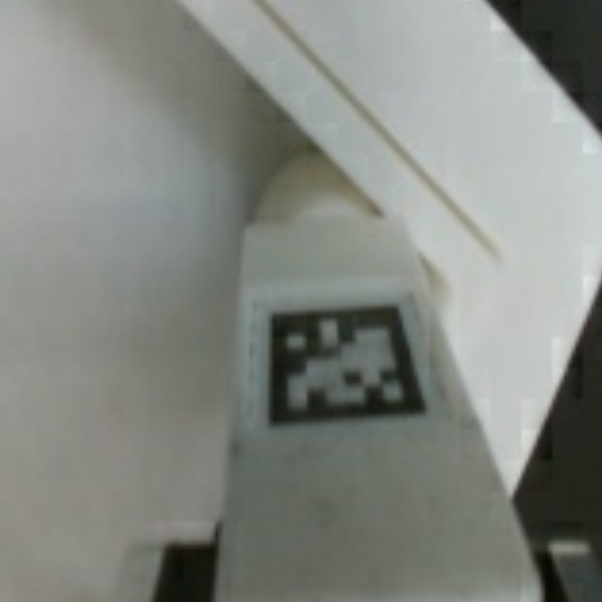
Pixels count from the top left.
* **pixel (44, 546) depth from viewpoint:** 0.157 m.
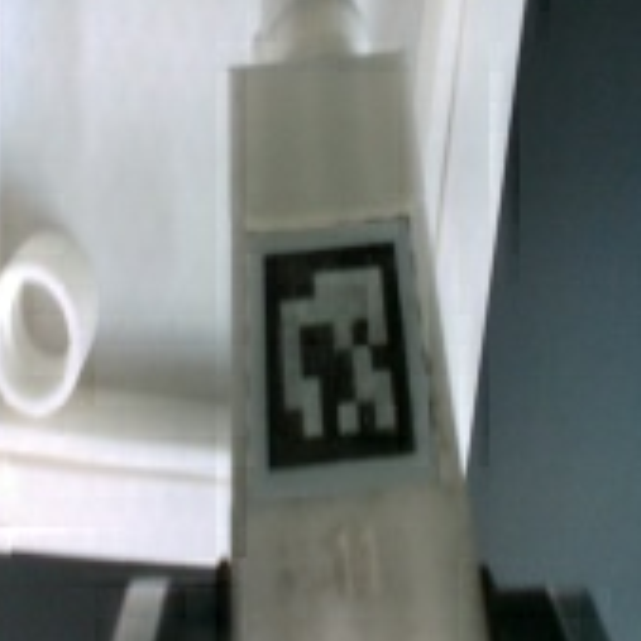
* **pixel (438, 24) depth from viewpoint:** 0.209 m.
